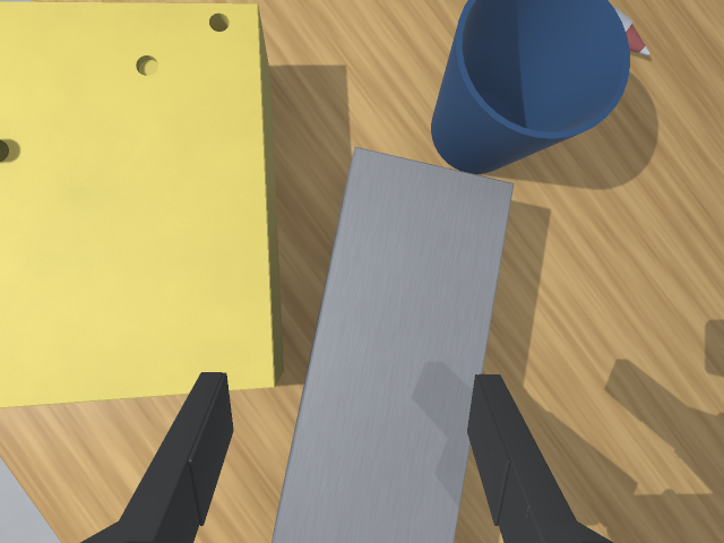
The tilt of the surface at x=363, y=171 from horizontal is 0 degrees.
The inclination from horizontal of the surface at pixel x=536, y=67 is 82 degrees.
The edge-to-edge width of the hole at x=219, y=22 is 1 centimetre.
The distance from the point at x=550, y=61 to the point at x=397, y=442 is 22 centimetres.
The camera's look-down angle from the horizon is 82 degrees.
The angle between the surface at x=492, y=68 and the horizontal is 82 degrees.
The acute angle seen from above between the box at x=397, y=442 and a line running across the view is 79 degrees.
